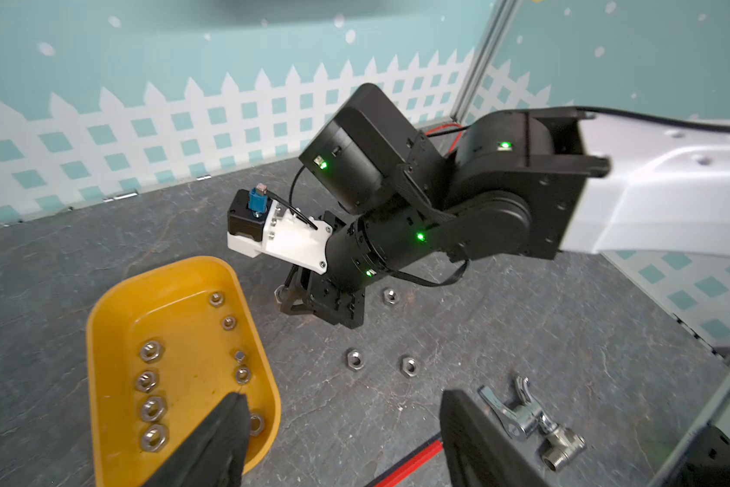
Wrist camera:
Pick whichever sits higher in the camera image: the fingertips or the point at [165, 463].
The fingertips are higher in the camera image.
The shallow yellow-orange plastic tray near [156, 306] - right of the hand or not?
No
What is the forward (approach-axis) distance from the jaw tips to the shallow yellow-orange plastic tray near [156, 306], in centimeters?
The shallow yellow-orange plastic tray near [156, 306]: 26.3 centimeters.
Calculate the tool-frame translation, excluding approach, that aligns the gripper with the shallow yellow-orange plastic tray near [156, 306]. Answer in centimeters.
It's 25.6 centimeters to the left and 16.5 centimeters down in the gripper's frame.
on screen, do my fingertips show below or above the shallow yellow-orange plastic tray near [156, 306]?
In the image, the fingertips are below the shallow yellow-orange plastic tray near [156, 306].
